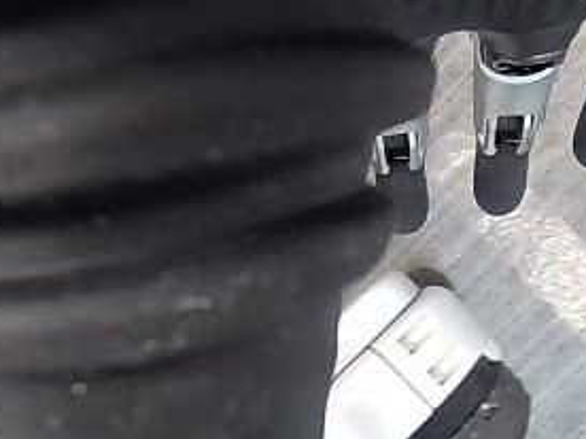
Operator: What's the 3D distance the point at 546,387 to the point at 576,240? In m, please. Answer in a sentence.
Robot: A straight line from the point at 546,387 to the point at 576,240 would be 0.135m long.
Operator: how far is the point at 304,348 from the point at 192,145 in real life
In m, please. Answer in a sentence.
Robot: The actual distance between the point at 192,145 and the point at 304,348 is close to 0.033m.
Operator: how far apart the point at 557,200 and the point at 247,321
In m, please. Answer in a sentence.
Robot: The estimated distance from the point at 247,321 to the point at 557,200 is 0.565m.
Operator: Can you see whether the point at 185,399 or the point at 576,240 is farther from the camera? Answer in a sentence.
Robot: From the camera's viewpoint, the farther of the point at 185,399 and the point at 576,240 is the point at 576,240.
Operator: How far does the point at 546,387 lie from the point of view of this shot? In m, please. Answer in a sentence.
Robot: In camera coordinates, the point at 546,387 has a depth of 0.561m.
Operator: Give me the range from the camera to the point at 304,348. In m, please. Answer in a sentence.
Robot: In camera coordinates, the point at 304,348 has a depth of 0.072m.
